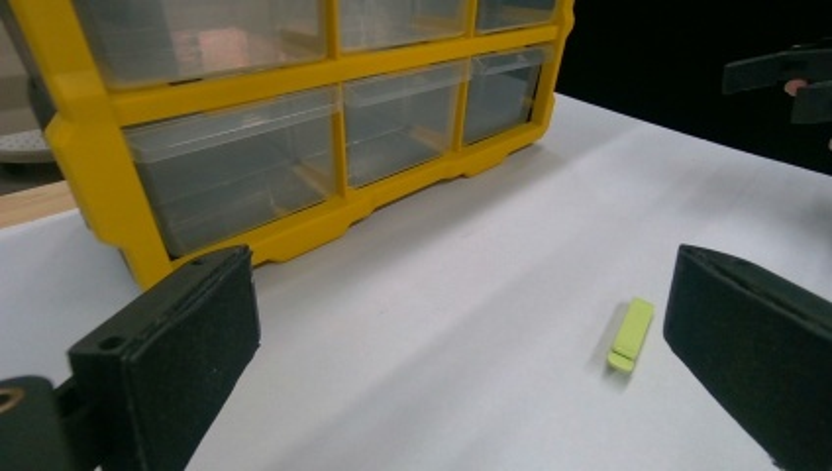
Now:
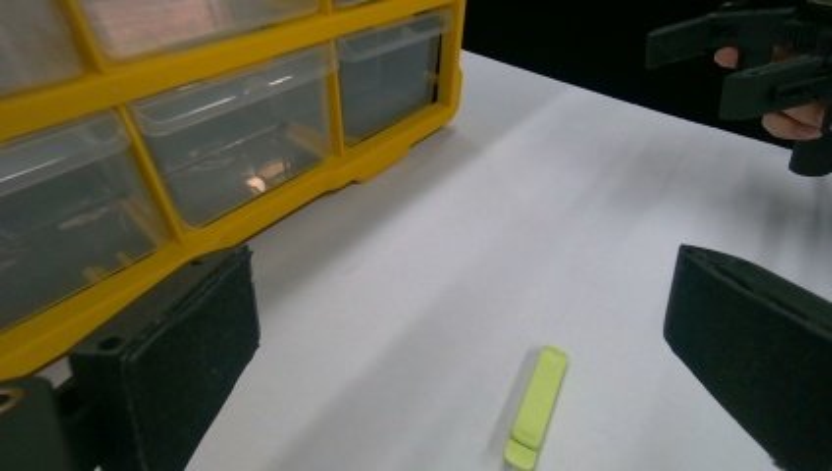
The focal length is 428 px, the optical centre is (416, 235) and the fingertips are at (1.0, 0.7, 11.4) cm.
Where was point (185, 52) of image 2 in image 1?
[380, 52]
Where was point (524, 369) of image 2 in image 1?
[617, 314]
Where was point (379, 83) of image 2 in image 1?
[480, 106]
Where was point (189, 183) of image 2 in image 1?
[352, 155]
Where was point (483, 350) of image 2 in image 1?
[581, 298]
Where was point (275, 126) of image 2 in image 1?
[401, 128]
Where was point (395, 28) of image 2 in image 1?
[512, 54]
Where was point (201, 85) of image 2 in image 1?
[384, 77]
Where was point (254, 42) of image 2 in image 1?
[421, 51]
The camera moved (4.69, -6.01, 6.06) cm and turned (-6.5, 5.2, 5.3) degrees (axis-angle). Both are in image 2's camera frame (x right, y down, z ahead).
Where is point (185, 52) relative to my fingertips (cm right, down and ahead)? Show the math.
Match in image 1: (380, 52)
Lens distortion: small
Without the rotation = (380, 52) rotated by (6.5, -5.2, -5.3) degrees = (317, -5)
Parallax in x = 317 - 185 = 132 px
Pixels from centre = 317 - 416 = -99 px
Depth = (focal length * move right - pixels from centre * move ahead) / parallax = (428 * 4.69 - (-99) * 6.06) / 132 = (2007.32 - (-599.94)) / 132 = 2607.26 / 132 = 19.8 cm
Right of the camera ≈ -10.8 cm
Down from the camera ≈ -8.6 cm
From the fingertips = (right, down, depth) - fingertips = (-10.8, -8.6, 19.8) - (1.0, 0.7, 11.4) = (-11.8, -9.3, 8.4) cm
Is that point where the fingertips would close? no
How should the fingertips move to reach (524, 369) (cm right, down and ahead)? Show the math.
Match in image 1: (617, 314)
Lens distortion: small
Without the rotation = (617, 314) rotated by (6.5, -5.2, -5.3) degrees = (573, 247)
Parallax in y = 247 - 369 = -122 px
Pixels from centre = 247 - 235 = 12 px
Depth = (focal length * move down - pixels from centre * move ahead) / parallax = (428 * (-6.01) - 12 * 6.06) / (-122) = (-2572.28 - 72.72) / (-122) = -2645 / (-122) = 21.7 cm
Right of the camera = (x - centre x) * depth / focal length = (524 - 416) * 21.7 / 428 = 5.5 cm
Down from the camera = (y - centre y) * depth / focal length = (369 - 235) * 21.7 / 428 = 6.8 cm
From the fingertips = (right, down, depth) - fingertips = (5.5, 6.8, 21.7) - (1.0, 0.7, 11.4) = (4.5, 6.1, 10.3) cm
Is that point where the fingertips would close? no
